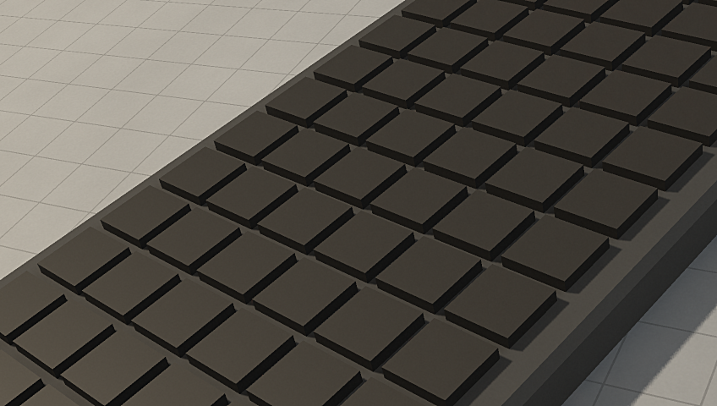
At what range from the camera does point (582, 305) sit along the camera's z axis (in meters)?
0.223

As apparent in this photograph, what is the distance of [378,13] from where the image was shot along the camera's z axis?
374 millimetres

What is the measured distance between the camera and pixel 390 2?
0.378m

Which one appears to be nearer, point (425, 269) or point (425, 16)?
point (425, 269)

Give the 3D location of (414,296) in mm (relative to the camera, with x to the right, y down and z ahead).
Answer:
(12, 19, 231)

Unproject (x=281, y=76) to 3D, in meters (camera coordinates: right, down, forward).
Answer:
(-0.024, -0.040, 0.352)

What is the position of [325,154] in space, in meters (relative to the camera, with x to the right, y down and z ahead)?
(-0.008, -0.012, 0.280)

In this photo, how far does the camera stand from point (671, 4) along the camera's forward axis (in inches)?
12.02

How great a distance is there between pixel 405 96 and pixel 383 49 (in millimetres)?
30

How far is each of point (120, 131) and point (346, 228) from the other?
0.387ft

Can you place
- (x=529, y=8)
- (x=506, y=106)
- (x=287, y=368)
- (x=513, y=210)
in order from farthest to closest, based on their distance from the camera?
(x=529, y=8) > (x=506, y=106) > (x=513, y=210) > (x=287, y=368)

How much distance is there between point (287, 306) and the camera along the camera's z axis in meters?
0.236

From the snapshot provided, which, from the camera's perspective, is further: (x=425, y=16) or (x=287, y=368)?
(x=425, y=16)

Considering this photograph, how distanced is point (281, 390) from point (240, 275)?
1.53 inches

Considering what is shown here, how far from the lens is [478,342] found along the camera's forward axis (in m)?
0.216

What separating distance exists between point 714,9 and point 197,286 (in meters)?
0.156

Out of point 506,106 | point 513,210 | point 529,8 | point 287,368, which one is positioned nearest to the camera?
point 287,368

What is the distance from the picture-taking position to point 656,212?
0.792 ft

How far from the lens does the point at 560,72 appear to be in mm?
289

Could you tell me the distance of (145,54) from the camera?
0.383m

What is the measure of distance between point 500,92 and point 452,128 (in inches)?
0.77

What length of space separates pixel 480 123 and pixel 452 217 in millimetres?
37

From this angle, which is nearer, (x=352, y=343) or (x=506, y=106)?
(x=352, y=343)
